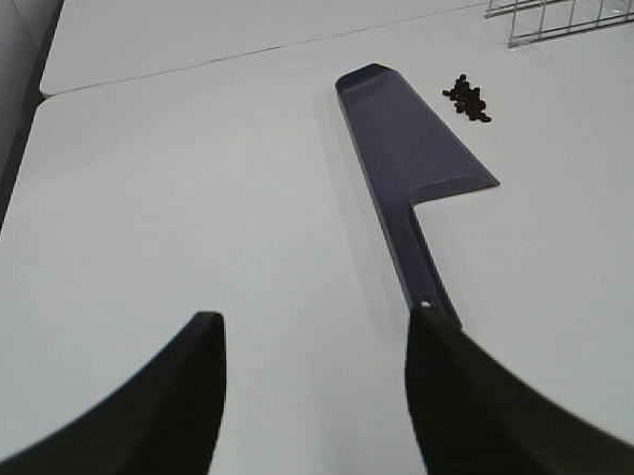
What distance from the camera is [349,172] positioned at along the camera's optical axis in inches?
20.04

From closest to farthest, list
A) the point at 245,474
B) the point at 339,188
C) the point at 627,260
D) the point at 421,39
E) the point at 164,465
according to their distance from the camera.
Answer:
1. the point at 164,465
2. the point at 245,474
3. the point at 627,260
4. the point at 339,188
5. the point at 421,39

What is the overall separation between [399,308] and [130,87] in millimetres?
442

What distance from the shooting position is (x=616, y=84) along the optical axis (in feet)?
1.786

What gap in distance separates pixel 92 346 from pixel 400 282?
0.248m

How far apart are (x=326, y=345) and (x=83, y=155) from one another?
0.355m

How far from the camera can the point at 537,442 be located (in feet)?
0.234

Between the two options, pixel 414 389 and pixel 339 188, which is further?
pixel 339 188

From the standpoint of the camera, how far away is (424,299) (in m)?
0.413

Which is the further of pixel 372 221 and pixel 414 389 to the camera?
pixel 372 221

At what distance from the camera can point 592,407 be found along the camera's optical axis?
35.1 cm

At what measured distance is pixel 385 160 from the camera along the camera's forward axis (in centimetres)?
51.1

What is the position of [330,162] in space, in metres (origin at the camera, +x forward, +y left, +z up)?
(0.520, -0.014, 0.074)

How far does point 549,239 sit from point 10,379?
0.437 meters

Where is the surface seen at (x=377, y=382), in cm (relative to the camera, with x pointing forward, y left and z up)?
(37.8, -4.2, -10.0)

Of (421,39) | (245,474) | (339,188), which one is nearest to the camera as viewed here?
(245,474)

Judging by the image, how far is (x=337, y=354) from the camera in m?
0.394

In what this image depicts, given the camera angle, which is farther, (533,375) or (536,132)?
(536,132)

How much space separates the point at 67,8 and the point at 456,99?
615 millimetres

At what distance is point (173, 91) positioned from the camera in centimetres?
62.7

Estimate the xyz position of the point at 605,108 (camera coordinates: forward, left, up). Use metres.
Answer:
(0.524, -0.284, 0.128)

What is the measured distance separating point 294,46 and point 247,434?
0.475m

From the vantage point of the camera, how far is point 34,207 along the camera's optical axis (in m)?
0.529
